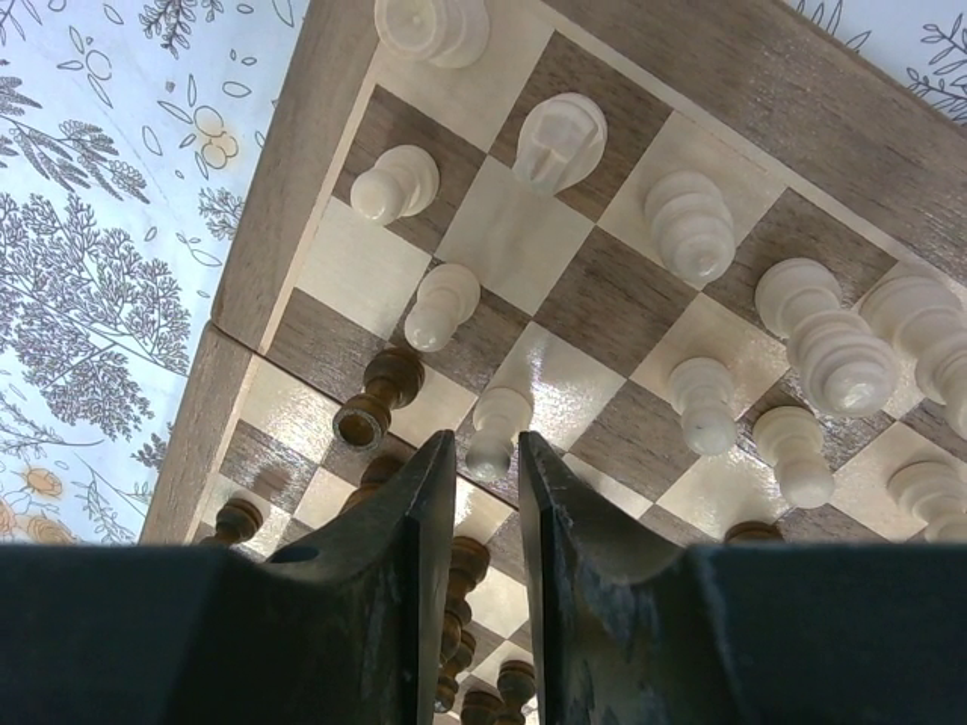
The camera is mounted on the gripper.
Q: lateral delta fingertips to the pale chessmen near (843, 363)
Answer in m.
A: 0.061 metres right
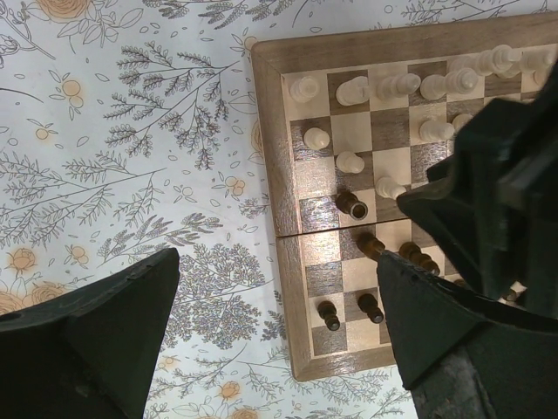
Q: lateral delta fingertips to the board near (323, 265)
Answer in m.
A: 0.037 metres right
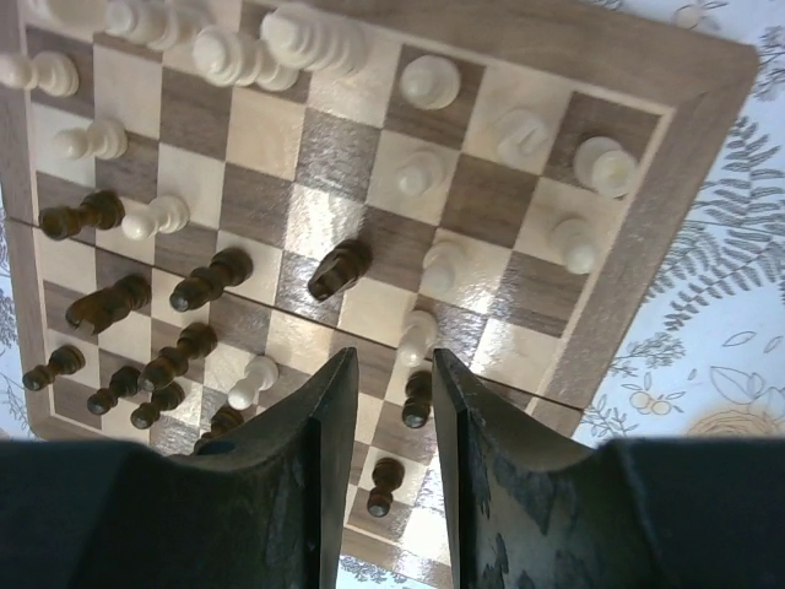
Q: lateral delta fingertips to the pale chessmen near (50, 73)
Answer in m.
A: 0.134 metres left
